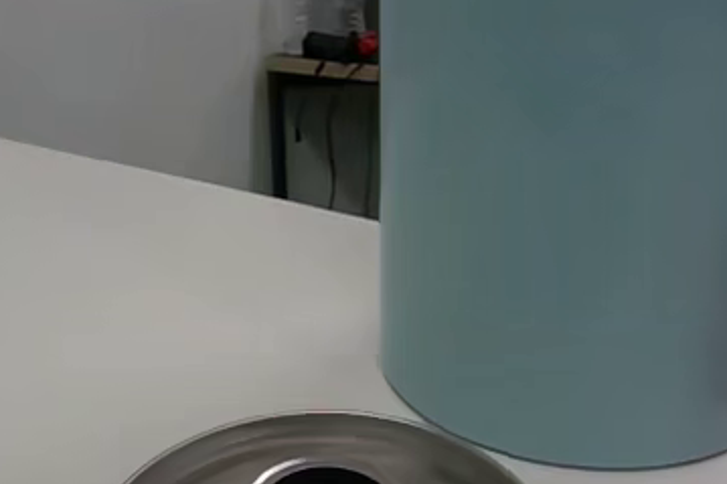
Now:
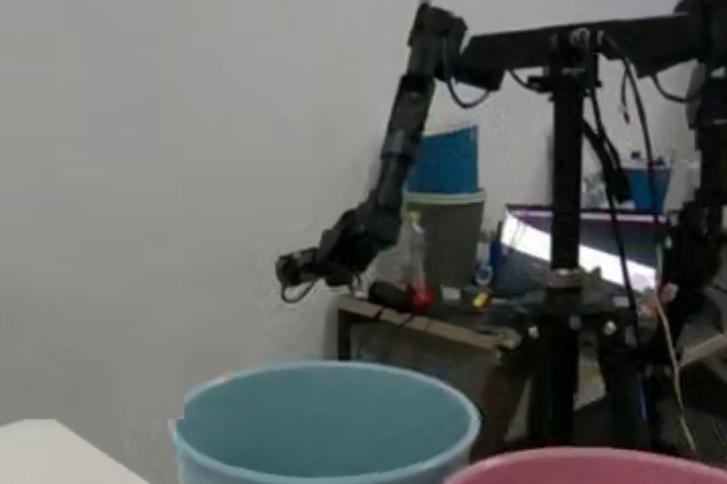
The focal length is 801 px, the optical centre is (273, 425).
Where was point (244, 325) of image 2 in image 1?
[164, 91]
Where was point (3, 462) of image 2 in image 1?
out of view
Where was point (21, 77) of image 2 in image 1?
out of view
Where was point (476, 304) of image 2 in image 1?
hidden
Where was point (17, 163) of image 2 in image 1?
out of view
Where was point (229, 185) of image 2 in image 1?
out of view
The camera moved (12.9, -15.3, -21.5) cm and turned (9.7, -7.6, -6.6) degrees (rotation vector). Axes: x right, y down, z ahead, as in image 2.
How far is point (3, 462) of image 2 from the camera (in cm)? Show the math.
In image 1: out of view, so can't triangulate
Estimated depth ≈ 89.0 cm
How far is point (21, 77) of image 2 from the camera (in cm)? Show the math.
In image 1: out of view, so can't triangulate
Estimated depth ≈ 138.9 cm
